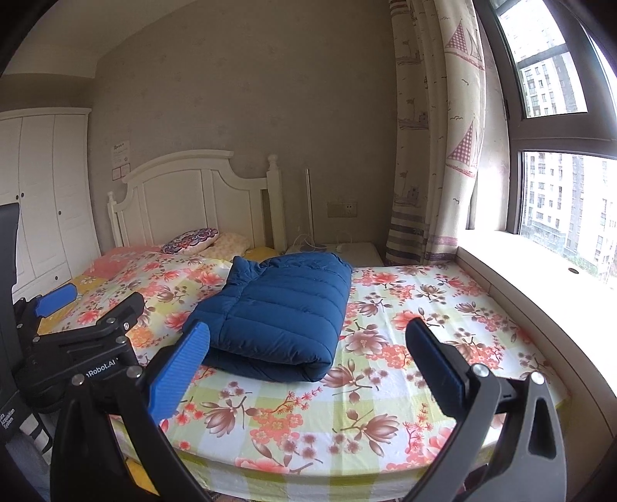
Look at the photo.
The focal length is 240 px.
The estimated depth of the spot at pixel (294, 136) from the camera is 1.301 m.
The spot at pixel (281, 384) and the spot at pixel (216, 228) differ in depth, and the closer of them is the spot at pixel (281, 384).
In the comparison between the spot at pixel (394, 426) and the spot at pixel (194, 408), the closer to the camera is the spot at pixel (394, 426).
